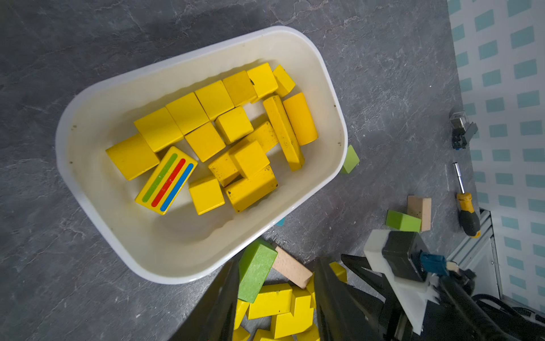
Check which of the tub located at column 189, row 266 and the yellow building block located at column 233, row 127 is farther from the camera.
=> The yellow building block is further.
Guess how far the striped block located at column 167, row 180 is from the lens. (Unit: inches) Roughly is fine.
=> Maybe 7 inches.
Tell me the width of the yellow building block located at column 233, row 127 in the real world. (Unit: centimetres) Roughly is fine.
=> About 3 centimetres.
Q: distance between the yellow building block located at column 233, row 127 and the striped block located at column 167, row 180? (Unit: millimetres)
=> Roughly 81 millimetres in a straight line.
